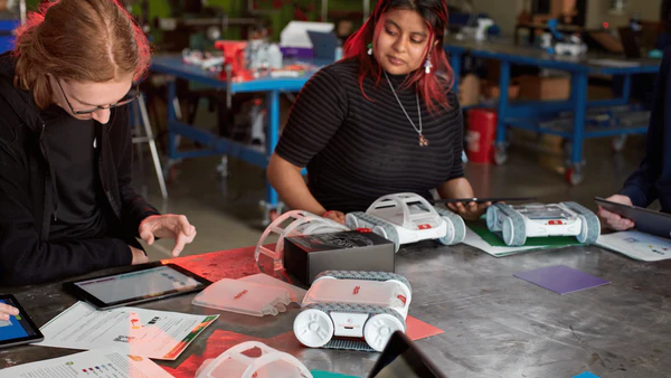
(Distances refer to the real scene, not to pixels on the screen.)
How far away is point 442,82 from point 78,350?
4.99 feet

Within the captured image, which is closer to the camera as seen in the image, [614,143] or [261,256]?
[261,256]

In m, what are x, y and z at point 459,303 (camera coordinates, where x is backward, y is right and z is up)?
(-1.51, 0.25, -0.23)

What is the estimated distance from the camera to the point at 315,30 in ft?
17.2

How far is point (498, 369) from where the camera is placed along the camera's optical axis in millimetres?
1245

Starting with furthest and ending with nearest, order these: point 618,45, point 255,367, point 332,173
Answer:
point 618,45
point 332,173
point 255,367

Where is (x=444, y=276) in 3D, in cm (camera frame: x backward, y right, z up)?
(-167, 24, -20)

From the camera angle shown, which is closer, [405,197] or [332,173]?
[405,197]

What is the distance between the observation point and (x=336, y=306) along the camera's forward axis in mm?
1278

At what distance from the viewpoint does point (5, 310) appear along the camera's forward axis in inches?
53.9

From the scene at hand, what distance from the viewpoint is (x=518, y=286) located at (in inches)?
63.7

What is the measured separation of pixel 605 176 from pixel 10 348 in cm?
505

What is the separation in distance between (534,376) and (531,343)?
0.40 feet

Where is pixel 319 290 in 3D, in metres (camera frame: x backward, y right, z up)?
(-1.35, -0.03, -0.18)

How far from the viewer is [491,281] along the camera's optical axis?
1646 millimetres

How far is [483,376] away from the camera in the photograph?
1.22 m

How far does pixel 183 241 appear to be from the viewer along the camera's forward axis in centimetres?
177

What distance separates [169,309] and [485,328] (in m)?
0.61

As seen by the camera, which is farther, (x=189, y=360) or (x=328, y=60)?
(x=328, y=60)

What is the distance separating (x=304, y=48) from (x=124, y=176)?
131 inches

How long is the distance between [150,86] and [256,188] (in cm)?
177

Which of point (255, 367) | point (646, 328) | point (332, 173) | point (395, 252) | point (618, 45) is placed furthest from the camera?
point (618, 45)

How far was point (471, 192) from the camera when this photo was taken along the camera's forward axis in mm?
2465
